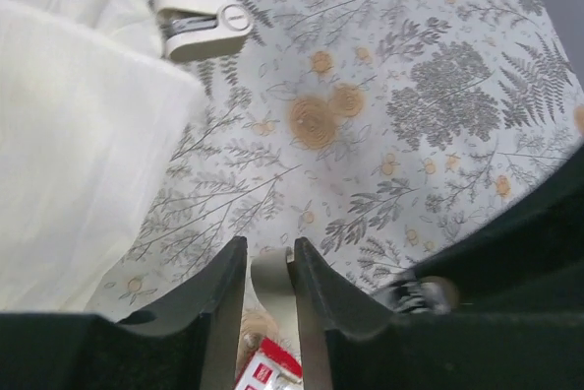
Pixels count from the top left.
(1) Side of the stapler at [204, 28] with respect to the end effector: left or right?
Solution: Left.
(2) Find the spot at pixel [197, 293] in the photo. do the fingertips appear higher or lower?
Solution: Higher.
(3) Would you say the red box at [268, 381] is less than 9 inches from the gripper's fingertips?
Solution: Yep.
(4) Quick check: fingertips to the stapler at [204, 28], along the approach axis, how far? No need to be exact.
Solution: 7 inches.
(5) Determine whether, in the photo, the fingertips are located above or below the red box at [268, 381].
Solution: Above.
